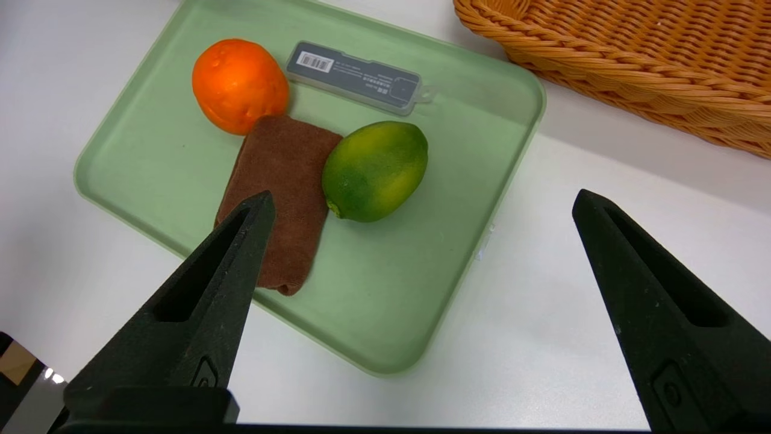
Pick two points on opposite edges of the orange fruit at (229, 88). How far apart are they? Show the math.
Real size ~ 6.9 cm
Opposite edges: (200, 106), (276, 62)
Apparent size = sqrt((276 - 200)**2 + (106 - 62)**2) = 88 px
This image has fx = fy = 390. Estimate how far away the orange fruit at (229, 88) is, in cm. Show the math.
Depth = focal length * real size / apparent size = 390 * 6.9 / 88 = 30.6 cm
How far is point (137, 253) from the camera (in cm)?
35.5
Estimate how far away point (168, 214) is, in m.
0.358
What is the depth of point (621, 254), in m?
0.091
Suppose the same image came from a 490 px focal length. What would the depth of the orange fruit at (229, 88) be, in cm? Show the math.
Depth = focal length * real size / apparent size = 490 * 6.9 / 88 = 38.4 cm
